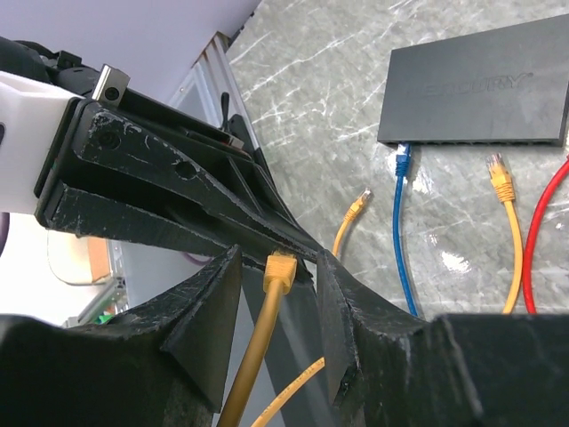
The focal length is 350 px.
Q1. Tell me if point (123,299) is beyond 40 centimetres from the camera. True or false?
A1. true

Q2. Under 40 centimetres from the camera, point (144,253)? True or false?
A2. false

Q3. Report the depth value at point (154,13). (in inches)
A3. 23 inches

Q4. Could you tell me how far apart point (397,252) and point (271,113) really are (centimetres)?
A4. 29 centimetres

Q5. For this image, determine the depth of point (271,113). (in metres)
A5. 0.53 metres

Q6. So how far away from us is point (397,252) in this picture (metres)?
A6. 0.36 metres

